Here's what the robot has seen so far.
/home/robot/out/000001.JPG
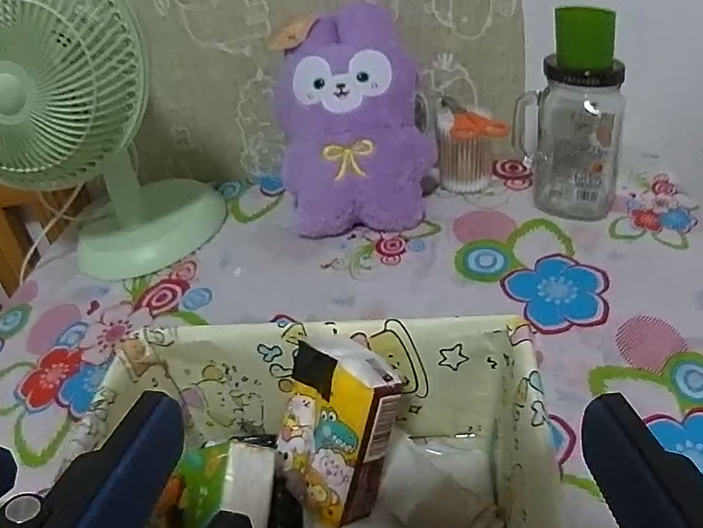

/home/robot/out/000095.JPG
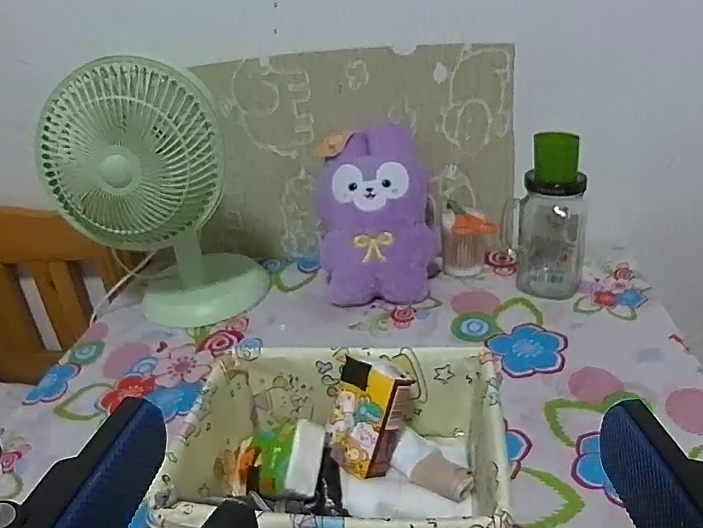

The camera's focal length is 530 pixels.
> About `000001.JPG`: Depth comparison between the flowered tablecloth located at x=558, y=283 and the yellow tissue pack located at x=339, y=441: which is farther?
flowered tablecloth
